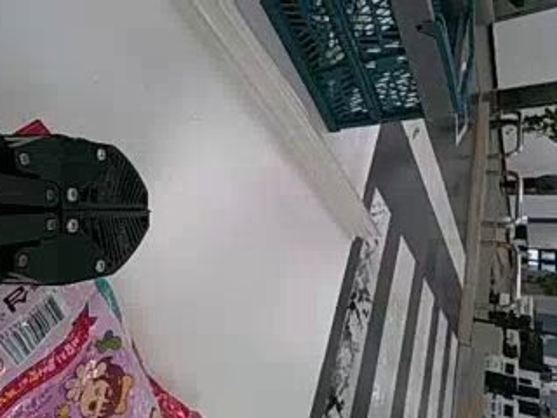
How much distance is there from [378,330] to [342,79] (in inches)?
107.56

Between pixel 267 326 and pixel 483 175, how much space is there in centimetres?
748.8

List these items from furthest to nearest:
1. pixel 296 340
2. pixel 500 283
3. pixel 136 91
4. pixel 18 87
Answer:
pixel 500 283, pixel 296 340, pixel 136 91, pixel 18 87

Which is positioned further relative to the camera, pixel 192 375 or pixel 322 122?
pixel 322 122

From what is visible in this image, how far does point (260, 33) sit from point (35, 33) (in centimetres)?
21.9

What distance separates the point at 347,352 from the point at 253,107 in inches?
91.01

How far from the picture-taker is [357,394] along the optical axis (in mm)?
2550

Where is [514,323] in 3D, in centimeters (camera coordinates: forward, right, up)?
(755.7, 463.0, -224.6)

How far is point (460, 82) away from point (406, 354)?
3.506m

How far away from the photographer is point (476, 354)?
6.432 metres

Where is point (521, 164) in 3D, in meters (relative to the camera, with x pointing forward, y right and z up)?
(10.665, 6.731, 1.235)

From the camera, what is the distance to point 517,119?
25.996 ft

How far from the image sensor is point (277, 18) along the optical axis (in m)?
0.377

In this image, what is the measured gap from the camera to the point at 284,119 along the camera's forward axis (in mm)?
390

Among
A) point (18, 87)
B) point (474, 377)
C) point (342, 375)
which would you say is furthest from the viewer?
point (474, 377)

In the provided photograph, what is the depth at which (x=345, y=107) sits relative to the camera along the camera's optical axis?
493mm

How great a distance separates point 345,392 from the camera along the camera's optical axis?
2372mm

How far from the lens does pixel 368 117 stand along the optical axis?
486 millimetres

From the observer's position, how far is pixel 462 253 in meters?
6.034

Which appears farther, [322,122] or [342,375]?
[342,375]

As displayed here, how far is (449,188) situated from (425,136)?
4.639 ft

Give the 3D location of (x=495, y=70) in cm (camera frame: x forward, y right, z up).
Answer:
(898.0, 507.7, 325.4)

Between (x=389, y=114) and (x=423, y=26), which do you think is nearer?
(x=423, y=26)
